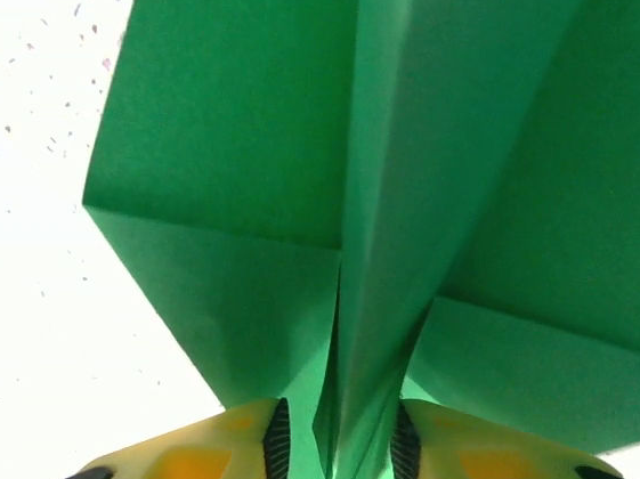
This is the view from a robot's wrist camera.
> nearer the camera? the spot at pixel 540,417 or the spot at pixel 383,146
spot at pixel 383,146
> Who is nearer to the camera, the spot at pixel 382,402 or the spot at pixel 90,383?
spot at pixel 382,402
> what is distance of the spot at pixel 321,226 to the camera
Give it in cm. Leave out the unit.
9.8
> Measure how far the spot at pixel 140,54 and the spot at pixel 540,417 are from each other. Give it in cm. Leave out the unit.
12.0
> Estimate the distance from the camera to the spot at pixel 394,364. Give it in cm. Leave out the unit.
8.8
> Where along the depth axis is the spot at pixel 140,54, counting from the camera, in cm? Leave out the unit.
9.6
